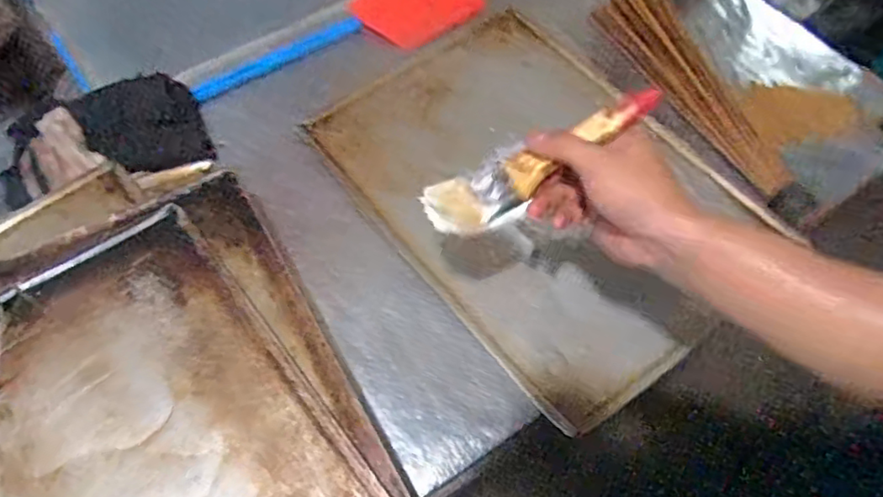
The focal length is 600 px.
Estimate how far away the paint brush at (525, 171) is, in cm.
44.2
